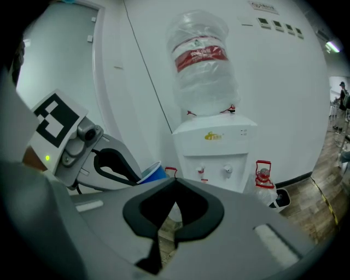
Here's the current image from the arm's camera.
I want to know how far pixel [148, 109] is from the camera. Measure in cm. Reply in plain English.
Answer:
The depth of pixel [148, 109] is 61.2 cm.
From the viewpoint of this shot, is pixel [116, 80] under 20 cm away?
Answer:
No.
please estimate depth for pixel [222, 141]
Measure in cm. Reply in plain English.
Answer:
In this image, the depth of pixel [222, 141] is roughly 24.7 cm.
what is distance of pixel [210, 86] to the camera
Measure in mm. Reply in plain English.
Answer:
Measured from the camera, pixel [210, 86] is 237 mm away.
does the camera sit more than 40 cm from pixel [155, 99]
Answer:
Yes.
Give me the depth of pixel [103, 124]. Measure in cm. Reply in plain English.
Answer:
Along the camera's viewing axis, pixel [103, 124] is 46.7 cm out.
